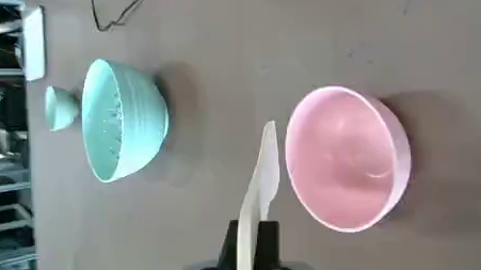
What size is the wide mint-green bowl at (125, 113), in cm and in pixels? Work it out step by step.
Real size ≈ 17.0 cm
Edges: (125, 65), (125, 176)
Apparent size = 176 − 65 = 111 px
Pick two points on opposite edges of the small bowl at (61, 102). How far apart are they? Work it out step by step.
Real size ≈ 10.3 cm
Edges: (61, 89), (61, 128)
Apparent size = 128 − 89 = 39 px
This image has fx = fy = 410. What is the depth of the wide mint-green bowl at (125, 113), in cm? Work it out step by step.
Depth = focal length × real size / apparent size = 410 × 17.0 / 111 = 62.8 cm
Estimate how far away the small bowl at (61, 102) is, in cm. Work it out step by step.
Depth = focal length × real size / apparent size = 410 × 10.3 / 39 = 108.3 cm
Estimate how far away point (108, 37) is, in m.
0.90
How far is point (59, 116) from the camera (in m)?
1.06
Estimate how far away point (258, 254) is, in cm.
12.4
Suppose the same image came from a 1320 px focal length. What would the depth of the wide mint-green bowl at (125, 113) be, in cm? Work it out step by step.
Depth = focal length × real size / apparent size = 1320 × 17.0 / 111 = 202.2 cm
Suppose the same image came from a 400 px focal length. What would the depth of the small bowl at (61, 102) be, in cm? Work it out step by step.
Depth = focal length × real size / apparent size = 400 × 10.3 / 39 = 105.6 cm
